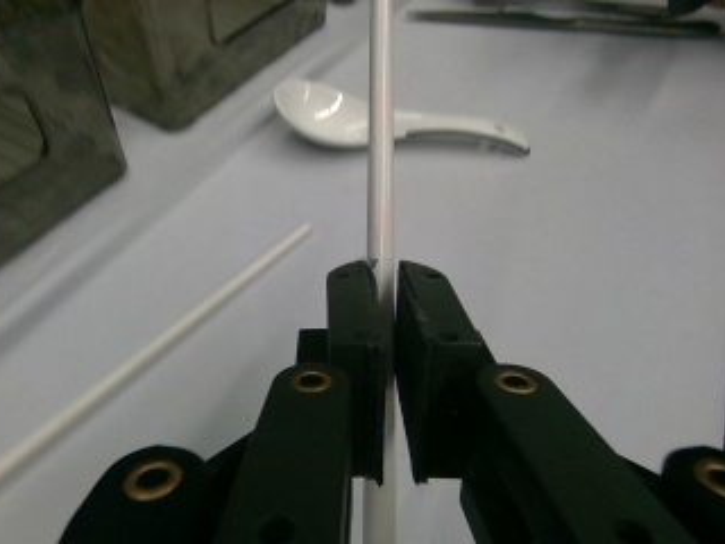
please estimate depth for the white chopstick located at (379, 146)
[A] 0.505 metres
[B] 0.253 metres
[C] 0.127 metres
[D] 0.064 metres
[C] 0.127 metres
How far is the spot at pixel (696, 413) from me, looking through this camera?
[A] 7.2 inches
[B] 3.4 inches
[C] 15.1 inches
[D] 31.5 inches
[A] 7.2 inches
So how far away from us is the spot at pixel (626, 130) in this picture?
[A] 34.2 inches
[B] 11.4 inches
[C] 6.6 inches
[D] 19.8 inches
[B] 11.4 inches
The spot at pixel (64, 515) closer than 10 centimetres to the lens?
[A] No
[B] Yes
[A] No
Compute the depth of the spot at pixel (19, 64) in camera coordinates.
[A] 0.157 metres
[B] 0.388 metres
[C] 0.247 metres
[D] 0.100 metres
[A] 0.157 metres
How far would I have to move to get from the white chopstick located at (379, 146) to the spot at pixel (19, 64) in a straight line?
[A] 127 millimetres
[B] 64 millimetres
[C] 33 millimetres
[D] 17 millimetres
[A] 127 millimetres
